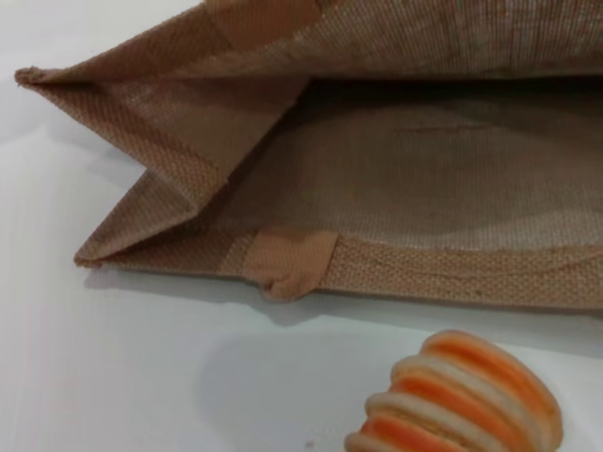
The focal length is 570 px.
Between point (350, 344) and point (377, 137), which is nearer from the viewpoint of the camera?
point (350, 344)

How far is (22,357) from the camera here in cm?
24.5

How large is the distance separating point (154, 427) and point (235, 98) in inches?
7.02

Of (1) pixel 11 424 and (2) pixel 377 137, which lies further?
(2) pixel 377 137

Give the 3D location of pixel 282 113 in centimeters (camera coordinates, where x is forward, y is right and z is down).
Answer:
(34.3, -1.5, -6.9)

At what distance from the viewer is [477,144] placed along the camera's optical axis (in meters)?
0.320

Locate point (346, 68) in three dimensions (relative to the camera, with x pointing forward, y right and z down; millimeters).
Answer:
(300, 20, -84)

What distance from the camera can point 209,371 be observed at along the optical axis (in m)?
0.235

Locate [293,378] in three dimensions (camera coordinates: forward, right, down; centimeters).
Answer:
(23.0, -0.6, 6.1)

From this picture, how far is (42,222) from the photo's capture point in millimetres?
305

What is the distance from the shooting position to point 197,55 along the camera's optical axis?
0.868 feet

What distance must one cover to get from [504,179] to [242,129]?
0.142 meters

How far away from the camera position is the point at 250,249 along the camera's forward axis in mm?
273

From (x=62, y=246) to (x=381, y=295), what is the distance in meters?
0.163

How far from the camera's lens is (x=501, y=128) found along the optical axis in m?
0.328

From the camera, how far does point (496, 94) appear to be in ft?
1.149

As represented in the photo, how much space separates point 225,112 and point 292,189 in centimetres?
5.6

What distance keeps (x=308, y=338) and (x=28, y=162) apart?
0.215 meters

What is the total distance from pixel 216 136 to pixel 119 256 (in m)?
0.080

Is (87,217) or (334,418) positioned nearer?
(334,418)

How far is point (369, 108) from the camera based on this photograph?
13.96 inches
